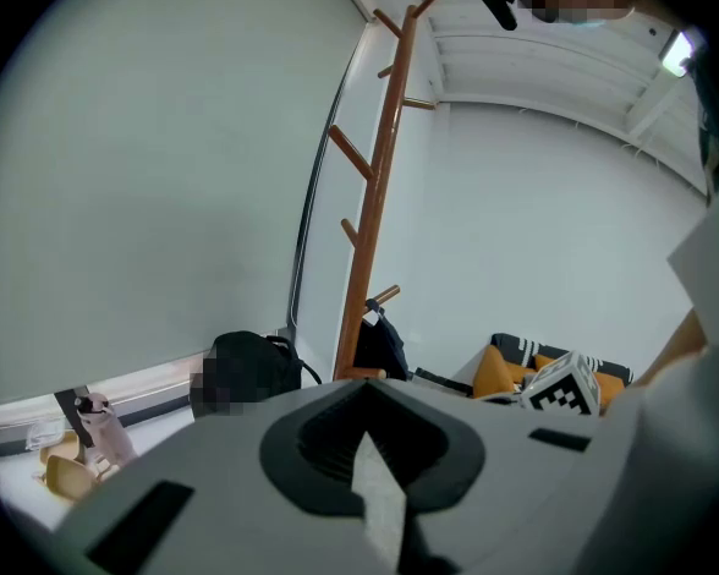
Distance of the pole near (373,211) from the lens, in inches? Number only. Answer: 10.3
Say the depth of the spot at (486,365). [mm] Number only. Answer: 1086
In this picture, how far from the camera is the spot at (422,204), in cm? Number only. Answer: 133.8
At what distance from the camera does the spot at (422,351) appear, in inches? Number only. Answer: 57.3
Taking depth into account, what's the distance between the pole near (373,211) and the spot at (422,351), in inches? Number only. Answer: 57.2
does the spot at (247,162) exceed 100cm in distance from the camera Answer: No
